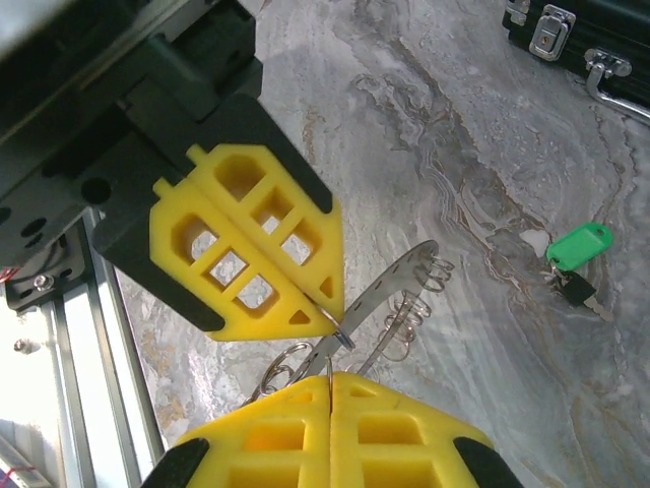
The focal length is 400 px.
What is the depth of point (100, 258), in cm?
33.5
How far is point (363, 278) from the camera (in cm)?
28.9
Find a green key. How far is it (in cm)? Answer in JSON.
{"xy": [590, 239], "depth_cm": 27.2}
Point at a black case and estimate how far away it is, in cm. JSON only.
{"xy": [610, 25], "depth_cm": 28.9}
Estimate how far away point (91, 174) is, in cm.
8.9
